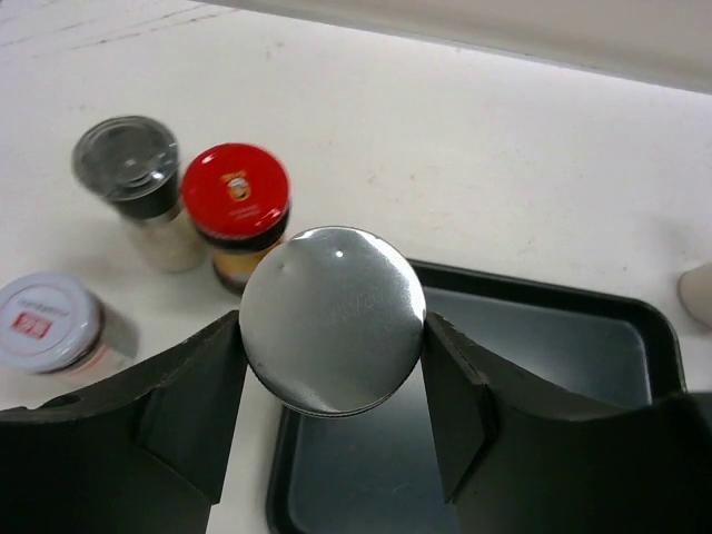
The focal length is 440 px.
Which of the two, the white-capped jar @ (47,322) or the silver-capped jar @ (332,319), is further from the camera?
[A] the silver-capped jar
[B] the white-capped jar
[B]
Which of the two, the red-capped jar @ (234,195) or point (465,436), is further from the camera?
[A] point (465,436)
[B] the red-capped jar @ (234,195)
[B]
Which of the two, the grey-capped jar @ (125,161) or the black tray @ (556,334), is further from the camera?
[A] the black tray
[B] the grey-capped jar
[A]
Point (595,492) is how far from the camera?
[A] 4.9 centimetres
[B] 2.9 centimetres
[A]
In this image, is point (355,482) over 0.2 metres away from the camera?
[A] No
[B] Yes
[B]
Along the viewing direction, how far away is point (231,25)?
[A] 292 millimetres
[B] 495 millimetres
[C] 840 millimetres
[B]
